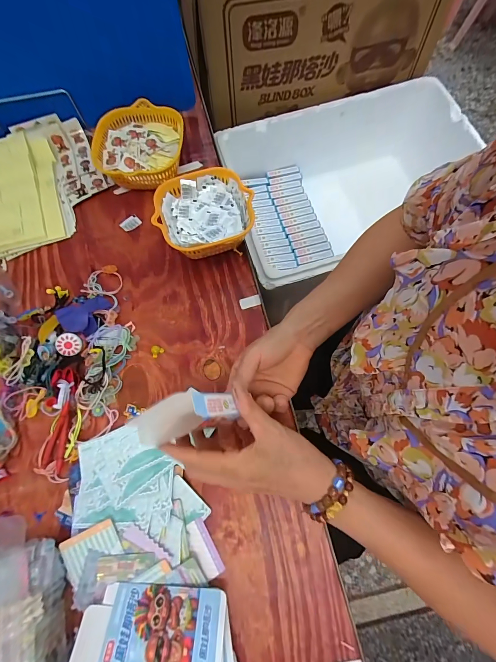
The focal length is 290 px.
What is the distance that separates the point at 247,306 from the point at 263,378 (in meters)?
0.133

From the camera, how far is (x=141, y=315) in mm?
449

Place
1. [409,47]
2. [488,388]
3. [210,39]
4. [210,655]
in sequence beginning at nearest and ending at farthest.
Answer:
[488,388], [210,655], [210,39], [409,47]

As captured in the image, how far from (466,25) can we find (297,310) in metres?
2.202

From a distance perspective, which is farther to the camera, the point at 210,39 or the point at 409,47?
the point at 409,47

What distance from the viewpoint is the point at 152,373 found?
1.371 feet

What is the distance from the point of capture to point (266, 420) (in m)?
0.276

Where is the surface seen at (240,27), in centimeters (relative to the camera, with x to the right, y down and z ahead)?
(-1.5, -57.6, 55.7)

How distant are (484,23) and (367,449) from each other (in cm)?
238.1

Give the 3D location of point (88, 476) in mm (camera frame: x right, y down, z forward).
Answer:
(-198, 180, 363)

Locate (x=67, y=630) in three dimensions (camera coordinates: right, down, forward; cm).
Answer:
(-19.7, 32.6, 32.0)

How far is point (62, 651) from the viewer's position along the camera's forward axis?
1.014 ft

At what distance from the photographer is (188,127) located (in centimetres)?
56.2

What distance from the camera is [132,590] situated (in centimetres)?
32.2

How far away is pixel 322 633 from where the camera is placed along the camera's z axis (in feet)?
1.057

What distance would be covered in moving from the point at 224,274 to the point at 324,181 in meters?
0.579

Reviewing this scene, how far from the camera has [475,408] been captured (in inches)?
7.76

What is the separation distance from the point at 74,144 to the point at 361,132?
66.3cm

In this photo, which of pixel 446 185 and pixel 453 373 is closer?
pixel 453 373

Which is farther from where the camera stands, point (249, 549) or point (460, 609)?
point (249, 549)

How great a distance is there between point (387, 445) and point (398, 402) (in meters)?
0.039

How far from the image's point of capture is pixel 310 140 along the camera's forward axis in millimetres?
741

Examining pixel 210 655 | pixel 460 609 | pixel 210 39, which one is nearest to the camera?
pixel 460 609
